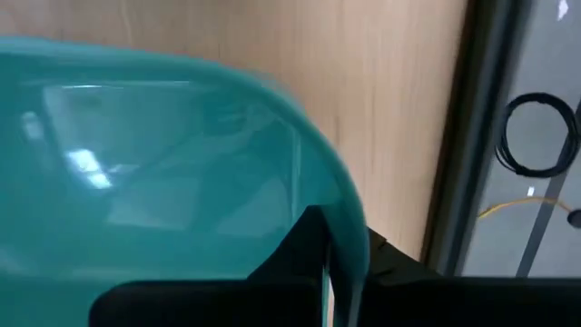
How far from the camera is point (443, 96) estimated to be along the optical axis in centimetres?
16.1

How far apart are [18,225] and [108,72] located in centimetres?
9.5

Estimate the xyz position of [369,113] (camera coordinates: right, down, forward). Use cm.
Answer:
(4.3, -2.8, 16.0)

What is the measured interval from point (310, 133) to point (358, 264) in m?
0.09

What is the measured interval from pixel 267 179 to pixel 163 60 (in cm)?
7.3

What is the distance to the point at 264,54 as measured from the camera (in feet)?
0.47

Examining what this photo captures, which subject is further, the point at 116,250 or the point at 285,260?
the point at 116,250

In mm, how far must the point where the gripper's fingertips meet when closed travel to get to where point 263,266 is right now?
49

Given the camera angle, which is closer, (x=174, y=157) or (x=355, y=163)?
(x=174, y=157)

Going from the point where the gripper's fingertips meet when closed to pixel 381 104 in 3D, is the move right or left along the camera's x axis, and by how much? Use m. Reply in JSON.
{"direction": "right", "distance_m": 0.039}

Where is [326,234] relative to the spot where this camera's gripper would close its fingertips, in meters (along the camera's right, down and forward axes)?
(0.000, 0.001, -0.026)

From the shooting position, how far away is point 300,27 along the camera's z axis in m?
0.14

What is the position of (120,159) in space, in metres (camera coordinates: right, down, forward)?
(-0.083, -0.003, 0.144)

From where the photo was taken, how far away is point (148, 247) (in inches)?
6.33

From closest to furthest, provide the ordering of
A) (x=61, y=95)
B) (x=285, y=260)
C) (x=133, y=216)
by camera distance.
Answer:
(x=285, y=260), (x=61, y=95), (x=133, y=216)

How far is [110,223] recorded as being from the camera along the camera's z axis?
155 millimetres

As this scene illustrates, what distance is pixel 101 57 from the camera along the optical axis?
5.01 inches

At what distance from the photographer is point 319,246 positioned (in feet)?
0.24

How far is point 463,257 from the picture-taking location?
18.6 centimetres

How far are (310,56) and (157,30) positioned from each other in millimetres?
71

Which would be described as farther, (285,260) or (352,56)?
(352,56)

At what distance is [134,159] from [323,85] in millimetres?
102

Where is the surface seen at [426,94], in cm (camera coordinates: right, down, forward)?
(7.4, -3.9, 15.9)

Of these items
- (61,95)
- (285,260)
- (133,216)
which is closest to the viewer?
(285,260)

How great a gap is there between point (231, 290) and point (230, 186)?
0.395 feet

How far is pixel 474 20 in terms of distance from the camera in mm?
147

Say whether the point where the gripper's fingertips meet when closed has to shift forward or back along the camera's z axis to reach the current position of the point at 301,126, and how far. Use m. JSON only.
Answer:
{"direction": "forward", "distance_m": 0.037}
